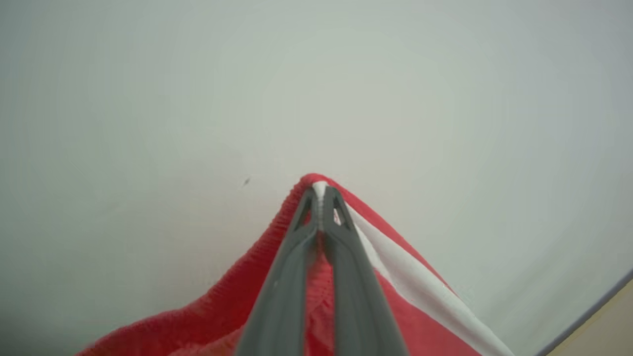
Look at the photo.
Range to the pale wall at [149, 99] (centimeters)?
Its depth is about 23.4 cm.
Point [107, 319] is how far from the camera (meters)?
Roughly 0.314 m.
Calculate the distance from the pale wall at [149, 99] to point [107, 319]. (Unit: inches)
It's about 12.1 in.
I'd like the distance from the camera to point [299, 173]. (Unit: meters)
It's about 0.318 m away.
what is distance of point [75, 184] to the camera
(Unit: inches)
It's 9.5 in away.
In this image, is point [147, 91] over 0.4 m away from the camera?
No
